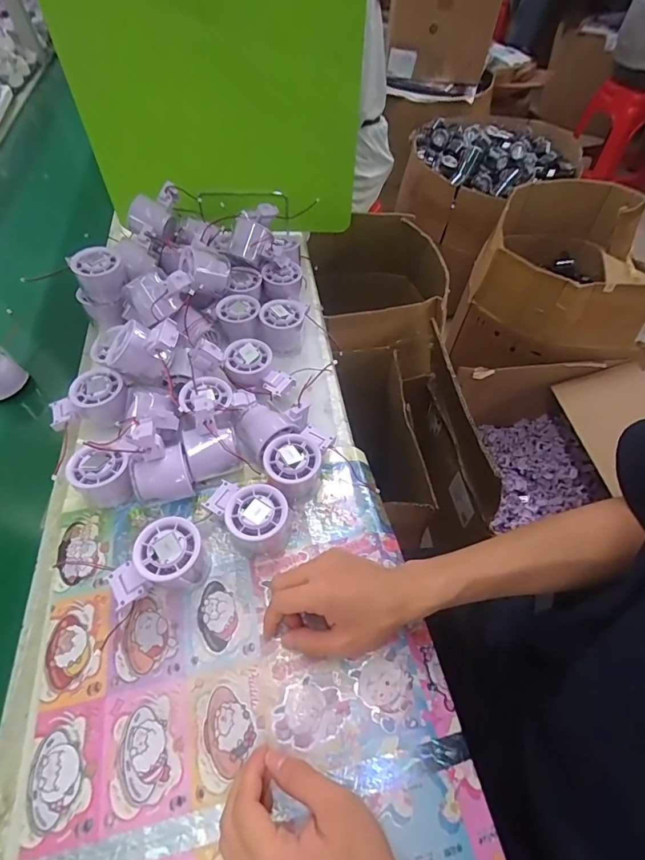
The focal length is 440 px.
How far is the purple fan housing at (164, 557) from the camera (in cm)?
40.9
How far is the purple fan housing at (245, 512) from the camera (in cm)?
44.4
